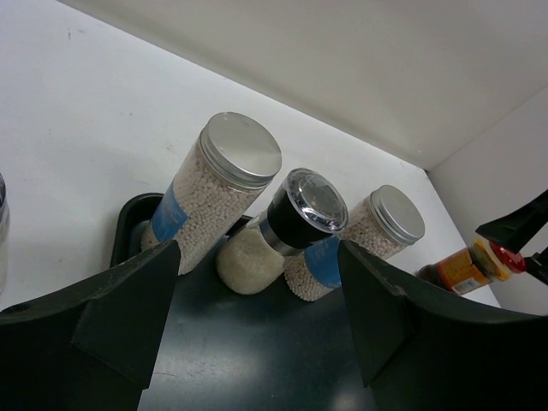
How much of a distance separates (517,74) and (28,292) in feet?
2.905

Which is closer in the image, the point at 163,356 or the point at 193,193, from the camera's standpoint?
the point at 193,193

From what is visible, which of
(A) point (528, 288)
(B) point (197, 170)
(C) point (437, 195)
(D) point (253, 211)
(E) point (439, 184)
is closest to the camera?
(B) point (197, 170)

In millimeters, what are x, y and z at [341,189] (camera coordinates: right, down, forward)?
(123, -35, 561)

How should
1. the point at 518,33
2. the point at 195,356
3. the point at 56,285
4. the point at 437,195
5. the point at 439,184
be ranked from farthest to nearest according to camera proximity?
1. the point at 439,184
2. the point at 437,195
3. the point at 518,33
4. the point at 195,356
5. the point at 56,285

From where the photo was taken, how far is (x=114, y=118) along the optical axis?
0.372 metres

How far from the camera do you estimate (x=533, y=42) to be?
625mm

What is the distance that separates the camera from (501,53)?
0.635m

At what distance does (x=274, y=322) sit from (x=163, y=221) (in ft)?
0.514

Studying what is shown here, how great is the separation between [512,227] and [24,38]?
60.1 centimetres

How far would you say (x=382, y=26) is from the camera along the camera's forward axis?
558 millimetres

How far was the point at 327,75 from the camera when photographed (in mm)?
623

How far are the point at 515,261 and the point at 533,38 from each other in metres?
0.460

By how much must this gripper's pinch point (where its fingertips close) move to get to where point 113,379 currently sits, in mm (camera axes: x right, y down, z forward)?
(-37, 29, -61)

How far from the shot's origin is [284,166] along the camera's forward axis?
50.6 cm

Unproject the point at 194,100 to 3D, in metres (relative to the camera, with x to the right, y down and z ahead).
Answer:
(-0.104, -0.156, 0.474)

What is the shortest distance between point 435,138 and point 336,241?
0.633m

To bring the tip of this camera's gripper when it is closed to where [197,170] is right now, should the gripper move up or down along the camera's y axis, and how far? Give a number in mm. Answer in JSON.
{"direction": "up", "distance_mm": 42}

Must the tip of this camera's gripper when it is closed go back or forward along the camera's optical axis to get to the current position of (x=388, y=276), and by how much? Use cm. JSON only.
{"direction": "back", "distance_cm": 5.3}

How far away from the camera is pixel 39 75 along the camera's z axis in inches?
13.69

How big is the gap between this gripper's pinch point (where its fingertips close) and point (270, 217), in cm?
12.6

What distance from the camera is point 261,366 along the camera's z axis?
0.990 ft

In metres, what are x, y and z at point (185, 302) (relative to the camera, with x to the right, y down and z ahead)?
(-0.073, 0.082, 0.296)

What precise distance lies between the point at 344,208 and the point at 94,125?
0.273 metres

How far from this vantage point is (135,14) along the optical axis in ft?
1.618

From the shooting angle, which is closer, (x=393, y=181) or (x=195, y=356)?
(x=195, y=356)

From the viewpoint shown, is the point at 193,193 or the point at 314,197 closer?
the point at 193,193
